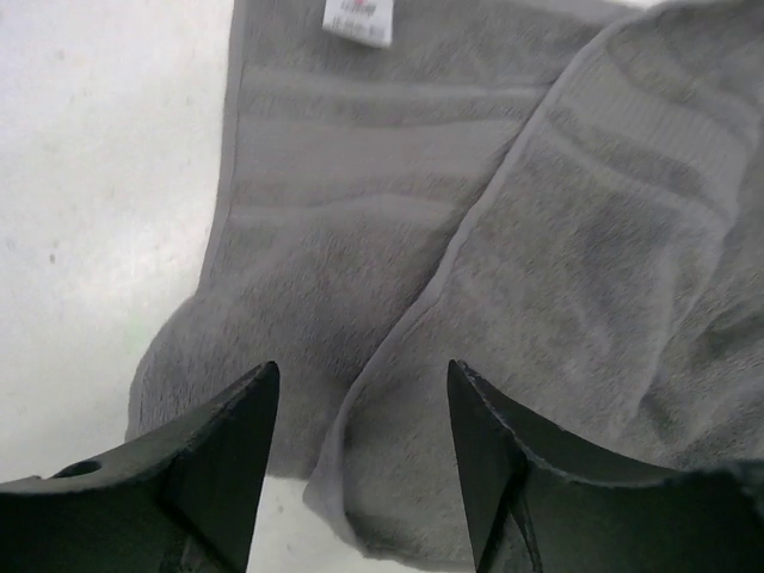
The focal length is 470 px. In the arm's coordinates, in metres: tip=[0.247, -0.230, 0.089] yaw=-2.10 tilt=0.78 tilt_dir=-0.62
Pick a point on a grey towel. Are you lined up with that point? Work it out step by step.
Grey towel: pixel (518, 191)
Where the gripper would land if lowered straight down: (357, 341)
Offset right in the image ≈ 0.068 m
Offset up in the image ≈ 0.064 m
Image right, in the arm's axes = (cos(yaw), sin(yaw)) = (cos(-2.10), sin(-2.10)) = (-0.505, -0.863)
Image up, in the arm's axes = (-sin(yaw), cos(yaw)) = (0.863, -0.505)
Move = offset right * image right + offset up * image up = 0.068 * (-0.505, -0.863) + 0.064 * (0.863, -0.505) = (0.021, -0.091) m
Target = tip + move = (0.247, -0.230) + (0.021, -0.091) = (0.268, -0.321) m
Distance to move = sqrt(0.021^2 + (-0.091)^2) = 0.093 m
Lined up (within 0.02 m)? 0.093 >= 0.02, so no
